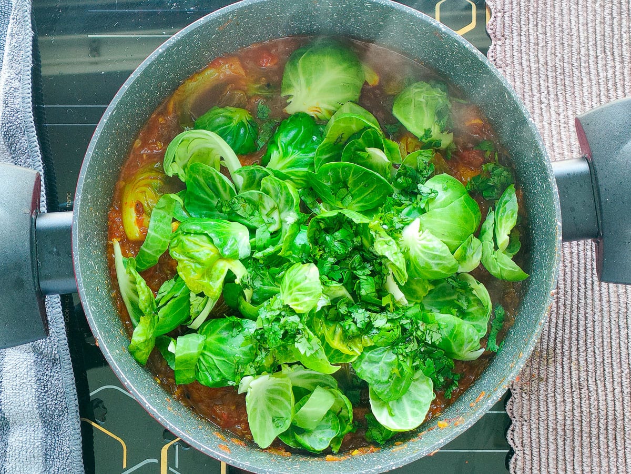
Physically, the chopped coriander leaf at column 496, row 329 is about 1.0in in length.
